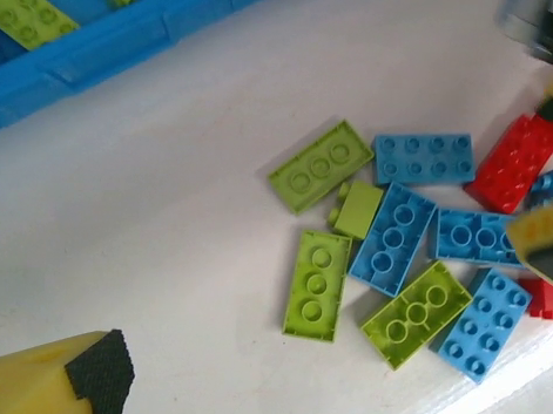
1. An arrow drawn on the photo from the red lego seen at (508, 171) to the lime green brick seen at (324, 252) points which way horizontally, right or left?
Left
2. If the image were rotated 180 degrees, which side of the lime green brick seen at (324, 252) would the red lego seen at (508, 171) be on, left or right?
Left
